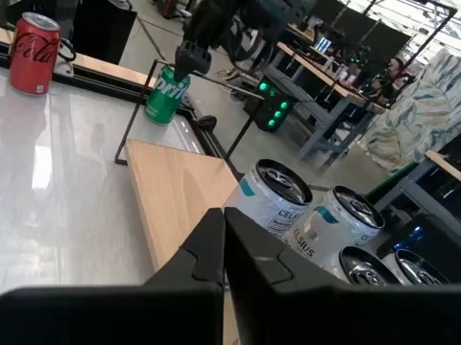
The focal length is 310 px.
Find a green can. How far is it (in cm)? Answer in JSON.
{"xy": [167, 94], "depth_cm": 63.1}
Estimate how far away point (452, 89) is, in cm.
360.7
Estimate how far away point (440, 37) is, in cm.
380.9
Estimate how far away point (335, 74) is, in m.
3.283
